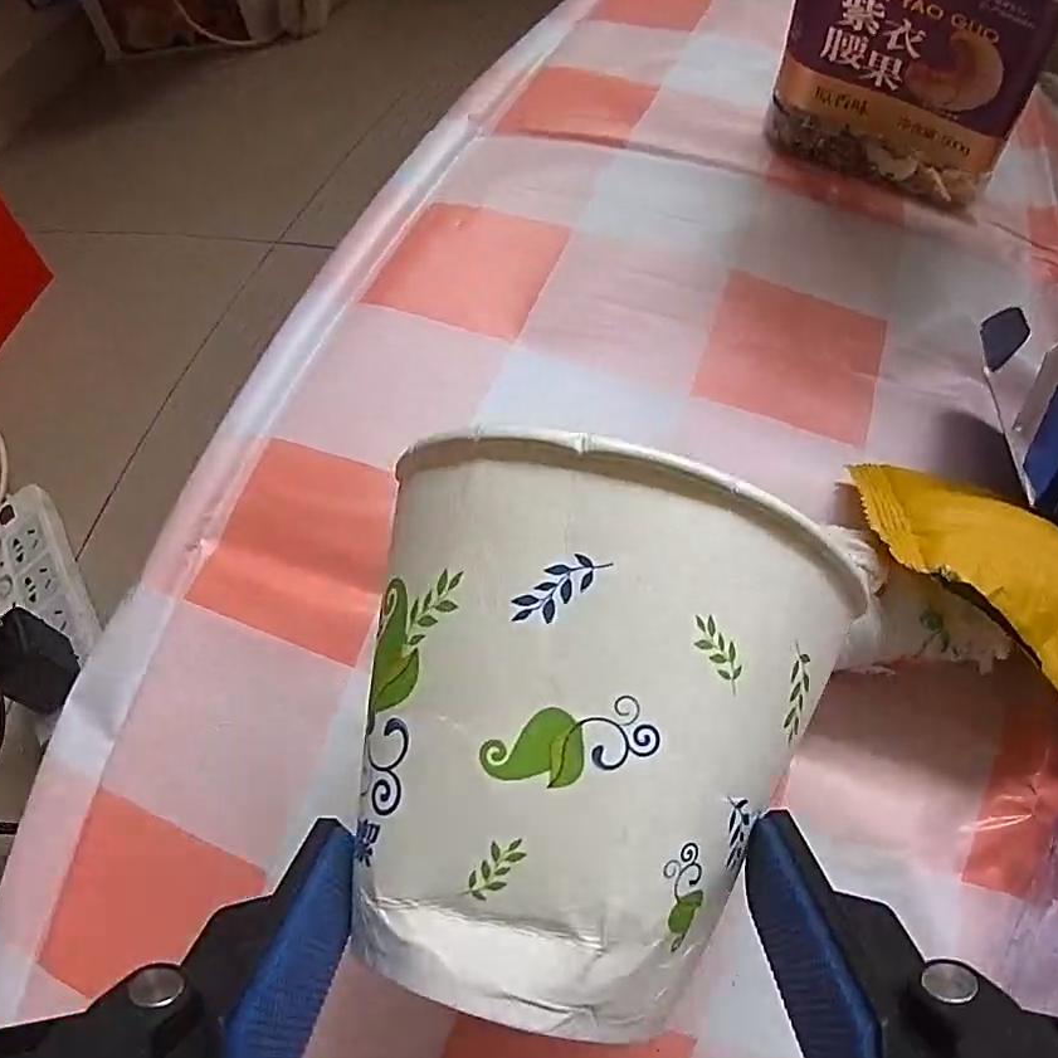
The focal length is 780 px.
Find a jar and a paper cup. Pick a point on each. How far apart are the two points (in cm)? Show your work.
Jar: pixel (922, 49), depth ≈ 18.8 cm
Paper cup: pixel (583, 729), depth ≈ 10.0 cm
Offset across the image ≈ 25.1 cm
Depth offset = 18.8 - 10.0 = 8.8 cm
Distance = sqrt(offset across the image^2 + depth offset^2) = sqrt(25.1^2 + 8.8^2) = 26.6 cm
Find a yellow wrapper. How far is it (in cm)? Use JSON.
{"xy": [1023, 590], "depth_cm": 16.2}
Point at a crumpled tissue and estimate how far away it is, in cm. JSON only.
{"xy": [922, 628], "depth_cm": 16.8}
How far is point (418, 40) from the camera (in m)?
0.735
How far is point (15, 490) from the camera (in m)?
0.531
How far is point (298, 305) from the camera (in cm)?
23.7
